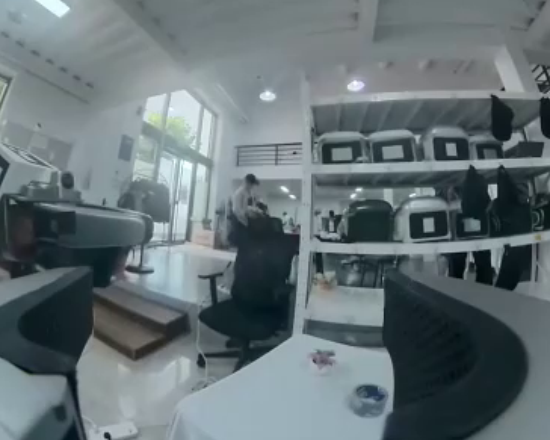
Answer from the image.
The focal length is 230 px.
[request] In terms of depth, which comes first from the camera: the spot at pixel column 410, row 30 or the spot at pixel column 88, row 120?
a: the spot at pixel column 88, row 120
b: the spot at pixel column 410, row 30
[reply] b
[request] Report the depth difference of the spot at pixel column 52, row 86 with respect to the spot at pixel column 121, row 2.
a: 1.31 m
b: 0.76 m
[reply] b
[request] Which is farther out, the spot at pixel column 292, row 210 or the spot at pixel column 62, row 29?
a: the spot at pixel column 292, row 210
b: the spot at pixel column 62, row 29
[reply] a
[request] Give me the range from the camera to the spot at pixel column 215, row 195.
a: 8.56 m
b: 4.27 m
c: 12.12 m
d: 6.05 m
[reply] d
[request] The spot at pixel column 292, row 210 is how far from the spot at pixel column 121, row 2?
a: 2.52 m
b: 1.17 m
c: 5.42 m
[reply] c
[request] Now find how far the spot at pixel column 88, row 120 is from the spot at pixel column 215, row 195.
a: 3.83 m
b: 2.00 m
c: 1.04 m
d: 7.36 m
[reply] a
